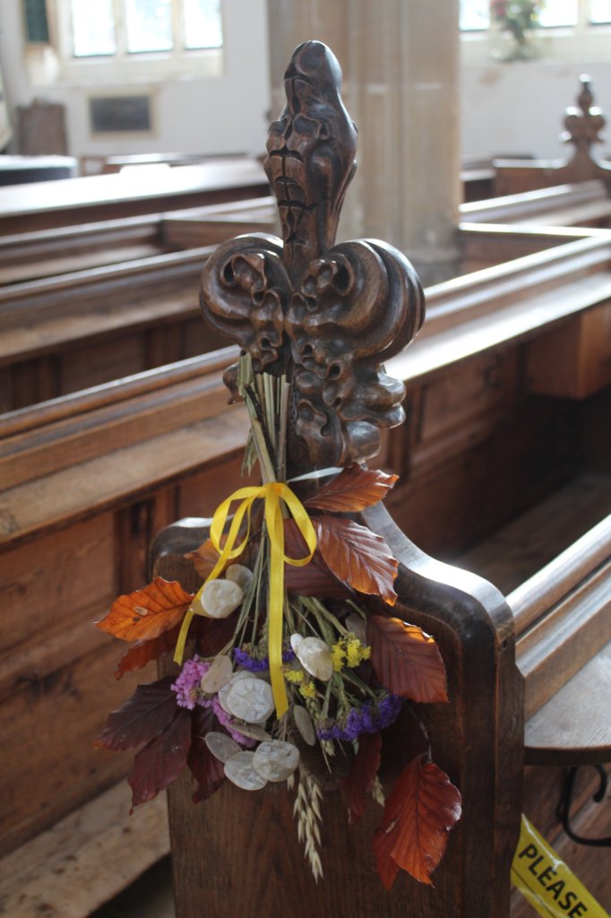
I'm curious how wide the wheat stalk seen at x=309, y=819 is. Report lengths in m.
For the wheat stalk seen at x=309, y=819, the width is 0.016m.
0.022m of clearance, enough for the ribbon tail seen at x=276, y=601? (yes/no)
Yes.
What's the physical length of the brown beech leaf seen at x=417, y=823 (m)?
Lengthwise, the brown beech leaf seen at x=417, y=823 comes in at around 0.083m.
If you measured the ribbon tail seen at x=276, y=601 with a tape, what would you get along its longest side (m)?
Measured end to end, the ribbon tail seen at x=276, y=601 is approximately 0.148m.
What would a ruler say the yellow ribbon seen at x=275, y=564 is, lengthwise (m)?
The true length of the yellow ribbon seen at x=275, y=564, not its pixel size, is 0.152m.
